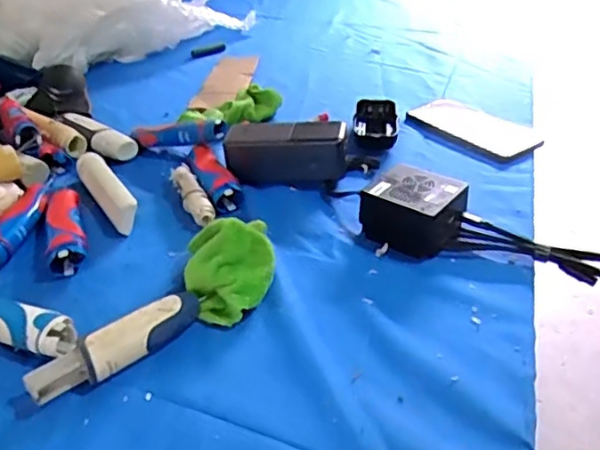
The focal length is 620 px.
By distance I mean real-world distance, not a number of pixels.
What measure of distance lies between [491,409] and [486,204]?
26.3 centimetres

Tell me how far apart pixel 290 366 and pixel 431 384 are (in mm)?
100

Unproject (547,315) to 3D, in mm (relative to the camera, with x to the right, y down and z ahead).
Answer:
(558, 203, 1403)

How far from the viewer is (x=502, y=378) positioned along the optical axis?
44.2 centimetres

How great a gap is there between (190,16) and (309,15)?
0.903 ft

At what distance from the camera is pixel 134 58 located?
1017 millimetres

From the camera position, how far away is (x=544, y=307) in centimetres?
140.8

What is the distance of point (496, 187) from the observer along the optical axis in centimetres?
65.8

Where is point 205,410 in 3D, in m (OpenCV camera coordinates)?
(-0.064, 0.126, 0.423)

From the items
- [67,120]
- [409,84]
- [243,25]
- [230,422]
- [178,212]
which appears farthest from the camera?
[243,25]

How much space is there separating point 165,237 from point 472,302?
0.288 m

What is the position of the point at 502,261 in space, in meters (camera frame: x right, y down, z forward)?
(0.179, 0.033, 0.550)

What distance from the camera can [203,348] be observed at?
46.7 cm

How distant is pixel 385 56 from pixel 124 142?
482 mm

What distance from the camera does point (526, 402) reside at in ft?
1.395

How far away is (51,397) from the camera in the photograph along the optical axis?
0.428m

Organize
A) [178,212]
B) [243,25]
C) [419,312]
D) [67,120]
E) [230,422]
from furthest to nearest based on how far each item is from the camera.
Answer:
[243,25], [67,120], [178,212], [419,312], [230,422]

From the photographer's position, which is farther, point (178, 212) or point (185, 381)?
point (178, 212)

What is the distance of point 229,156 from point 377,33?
563 millimetres

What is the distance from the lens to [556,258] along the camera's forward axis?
20.96 inches

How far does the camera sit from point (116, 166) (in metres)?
0.696

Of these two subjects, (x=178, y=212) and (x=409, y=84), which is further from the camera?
(x=409, y=84)

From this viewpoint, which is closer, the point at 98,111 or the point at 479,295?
the point at 479,295
